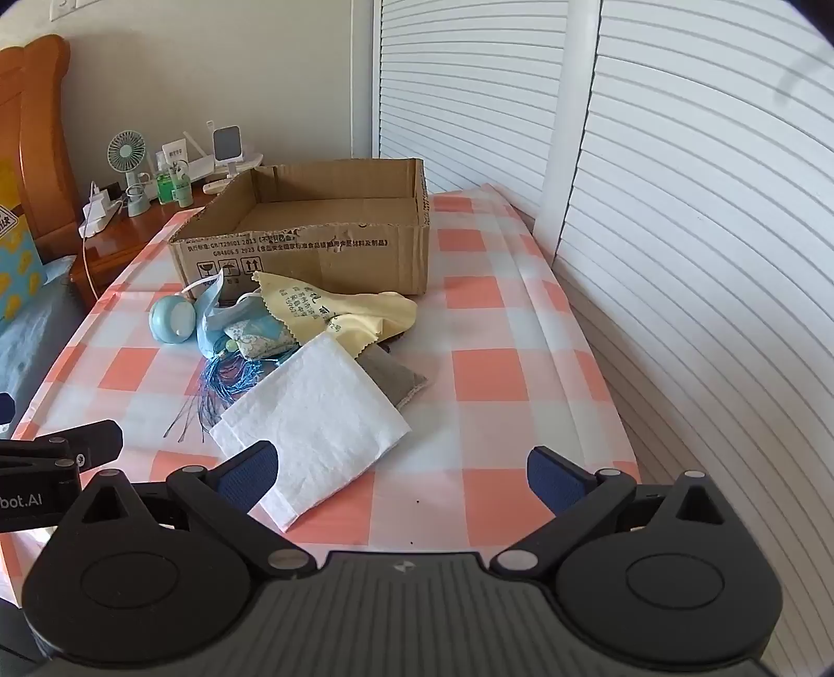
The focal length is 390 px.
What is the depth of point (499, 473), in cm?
23.8
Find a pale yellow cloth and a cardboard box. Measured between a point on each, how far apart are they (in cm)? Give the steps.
Pale yellow cloth: pixel (360, 321), depth ≈ 29.0 cm
Cardboard box: pixel (345, 226), depth ≈ 31.2 cm
Gap across the image ≈ 8.4 cm
Depth gap = 31.2 - 29.0 = 2.2 cm
Total distance = sqrt(gap across the image^2 + depth gap^2) = sqrt(8.4^2 + 2.2^2) = 8.7 cm
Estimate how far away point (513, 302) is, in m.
0.366
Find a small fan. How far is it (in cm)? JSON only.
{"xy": [125, 151], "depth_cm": 61.4}
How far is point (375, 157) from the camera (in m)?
1.035
